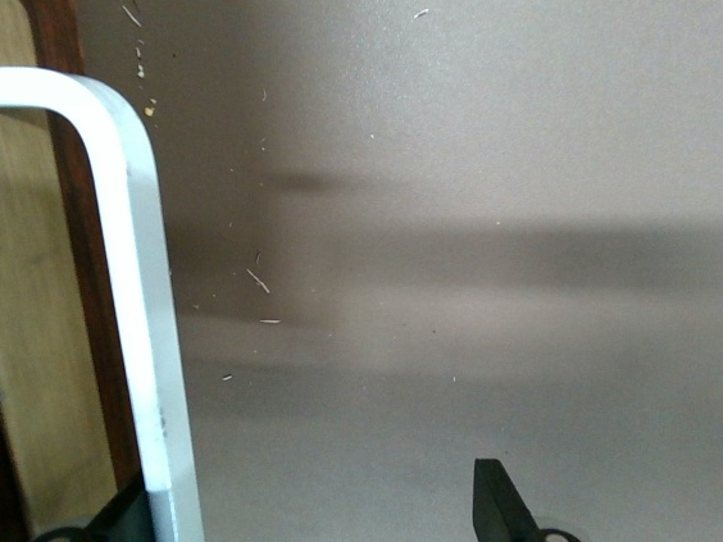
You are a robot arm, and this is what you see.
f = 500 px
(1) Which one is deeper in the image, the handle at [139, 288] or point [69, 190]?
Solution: That would be point [69, 190].
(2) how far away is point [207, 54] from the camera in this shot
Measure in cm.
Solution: About 24.0 centimetres from the camera.
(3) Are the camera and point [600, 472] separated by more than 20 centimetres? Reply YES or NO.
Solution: YES
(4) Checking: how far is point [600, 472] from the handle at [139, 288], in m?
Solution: My estimate is 0.250 metres.
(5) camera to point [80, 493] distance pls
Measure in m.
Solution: Its depth is about 0.142 metres.
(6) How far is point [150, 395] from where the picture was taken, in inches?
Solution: 4.6 inches or so.
